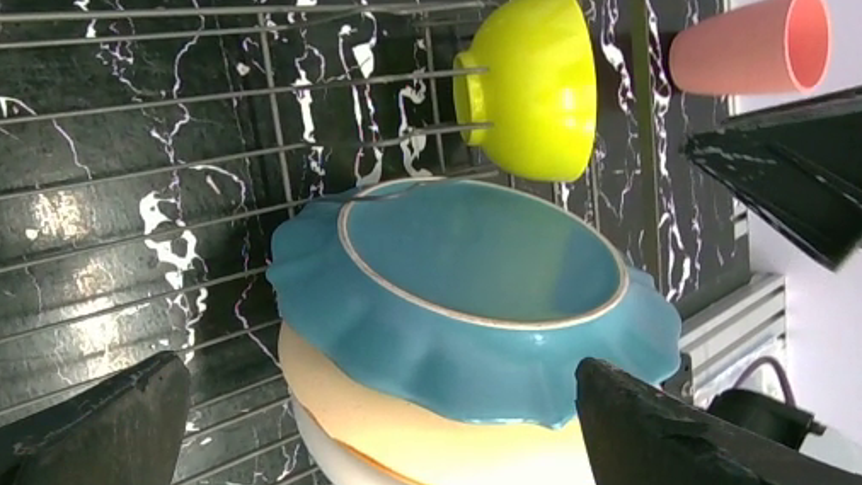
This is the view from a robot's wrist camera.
Which edge of the photo, left or right, is the pink cup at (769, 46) nearer to? right
After turning this image 90 degrees to the right, is the pink cup in the bottom or top half? bottom
